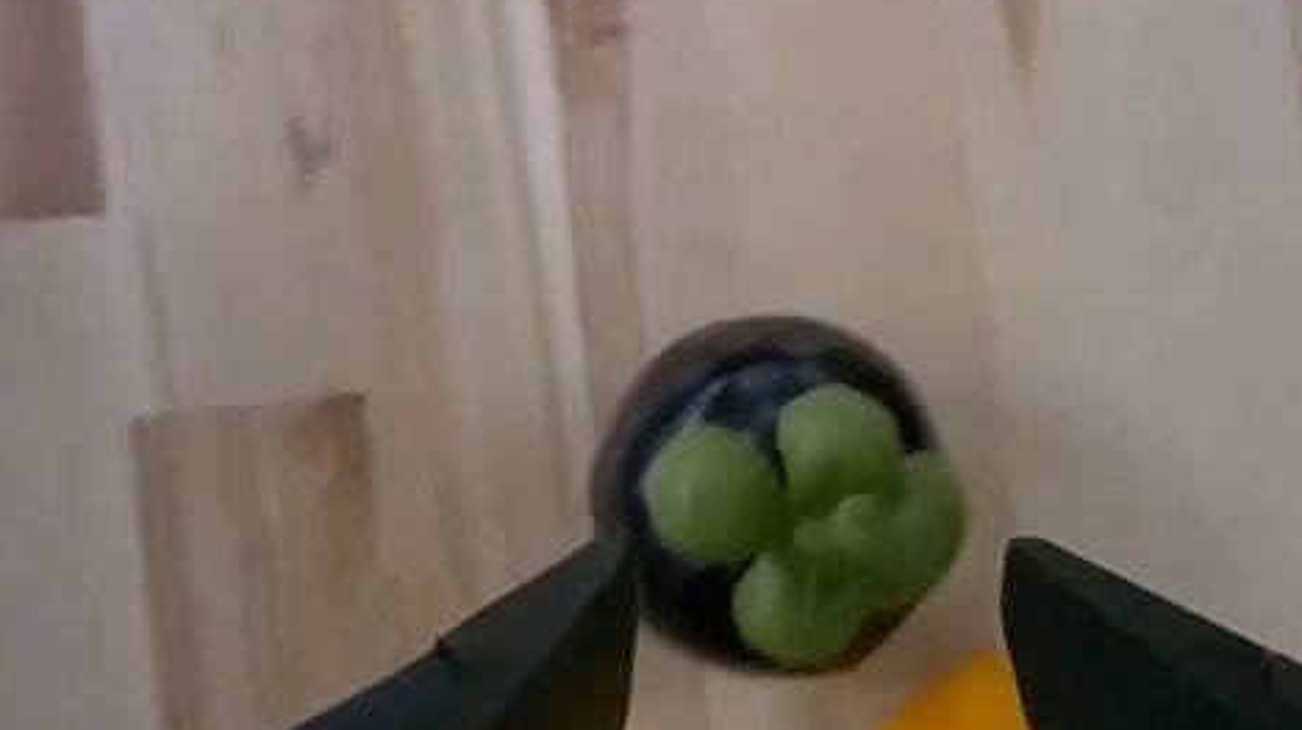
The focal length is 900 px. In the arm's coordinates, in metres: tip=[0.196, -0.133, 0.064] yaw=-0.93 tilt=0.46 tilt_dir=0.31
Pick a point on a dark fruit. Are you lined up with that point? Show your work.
Dark fruit: at (775, 487)
Where the gripper would land: (812, 571)
Offset right in the picture ≈ -0.005 m
Offset up in the picture ≈ 0.011 m
Picture right, in the arm's axes = (cos(yaw), sin(yaw)) = (cos(-0.93), sin(-0.93)) = (0.598, -0.802)
Picture up, in the arm's axes = (-sin(yaw), cos(yaw)) = (0.802, 0.598)
Move = offset right * picture right + offset up * picture up = -0.005 * (0.598, -0.802) + 0.011 * (0.802, 0.598) = (0.006, 0.011) m
Goal = tip + move = (0.196, -0.133) + (0.006, 0.011) = (0.202, -0.122) m
Length of the move = sqrt(0.006^2 + 0.011^2) = 0.013 m
Lined up (within 0.02 m)? 0.013 < 0.02, so yes
